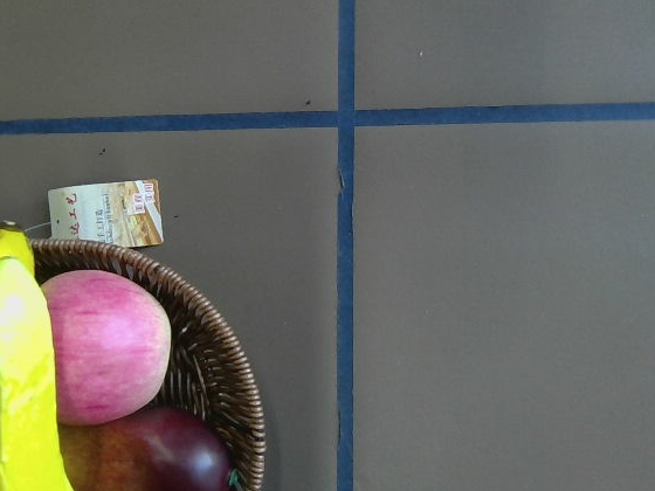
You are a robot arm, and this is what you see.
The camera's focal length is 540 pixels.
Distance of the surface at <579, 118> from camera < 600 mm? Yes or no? yes
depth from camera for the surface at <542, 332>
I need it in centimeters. 32
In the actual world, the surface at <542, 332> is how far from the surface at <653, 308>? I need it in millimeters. 64
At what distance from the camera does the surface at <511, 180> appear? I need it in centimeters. 32
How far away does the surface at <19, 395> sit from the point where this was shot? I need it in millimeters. 237
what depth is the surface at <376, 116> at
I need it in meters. 0.33
